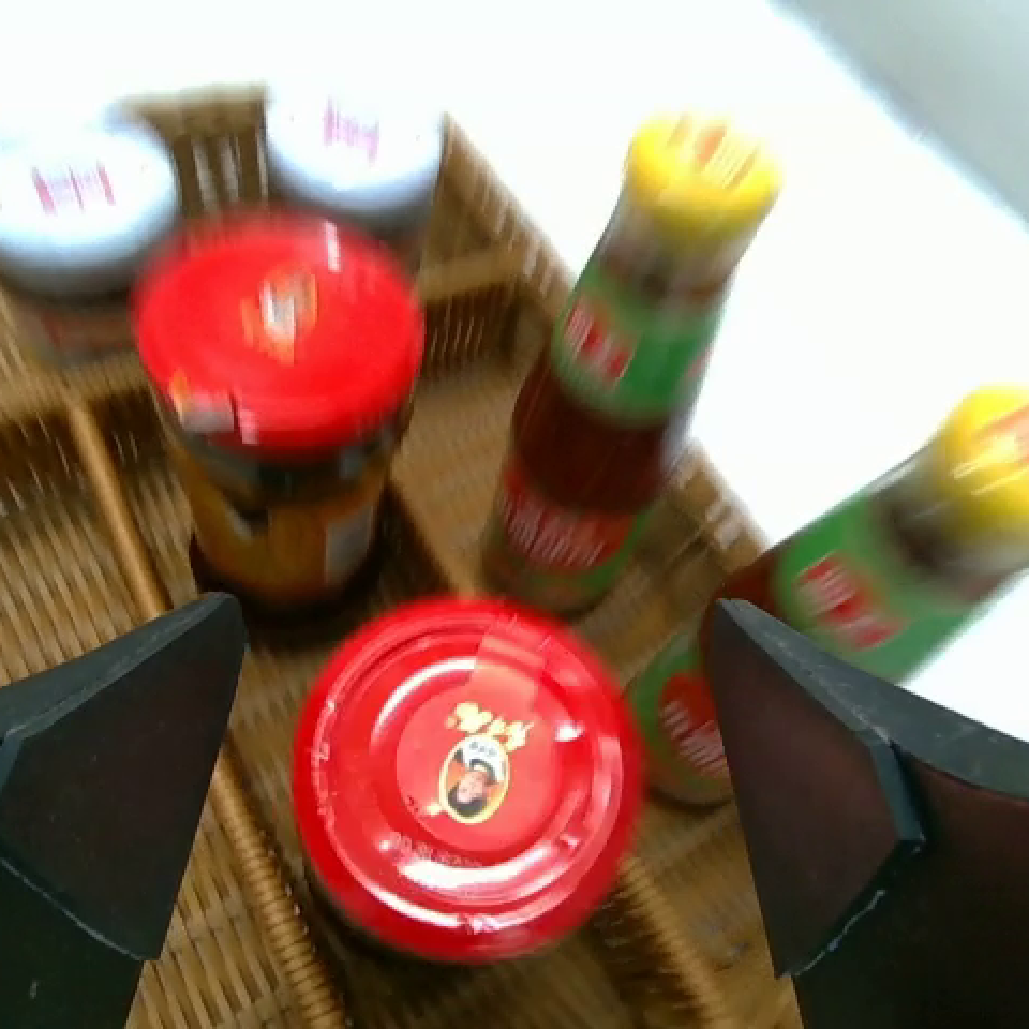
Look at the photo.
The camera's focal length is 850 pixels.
the red lid at (466, 755) broader than 3 inches
Options: No | Yes
No
